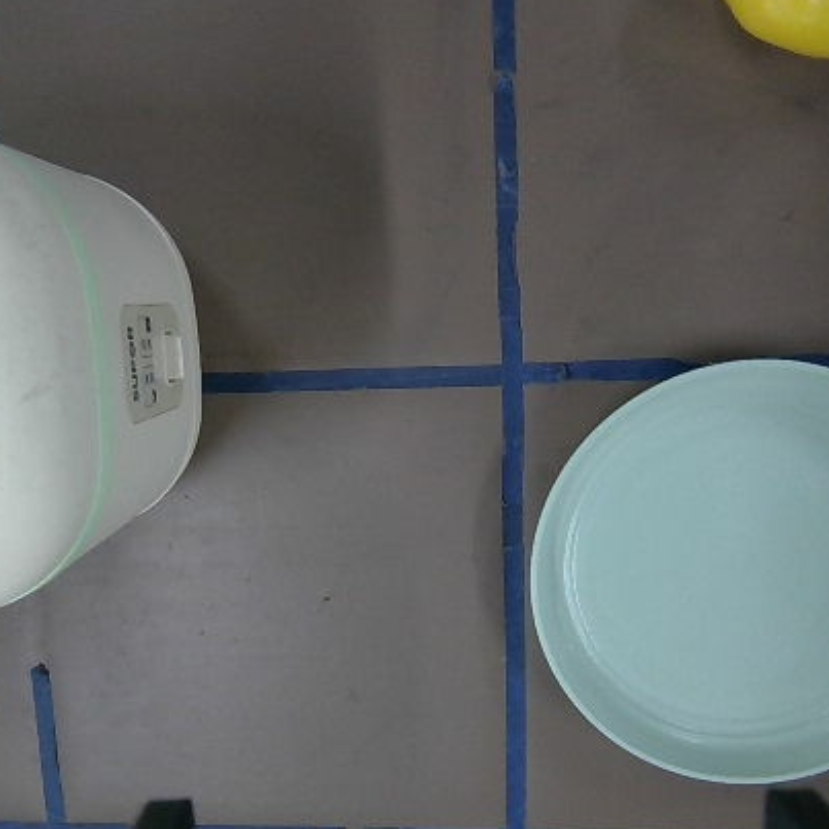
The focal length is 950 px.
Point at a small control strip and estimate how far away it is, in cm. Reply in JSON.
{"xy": [149, 326], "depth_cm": 35.8}
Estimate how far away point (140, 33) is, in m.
0.437
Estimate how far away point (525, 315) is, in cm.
44.6
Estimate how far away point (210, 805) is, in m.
0.505
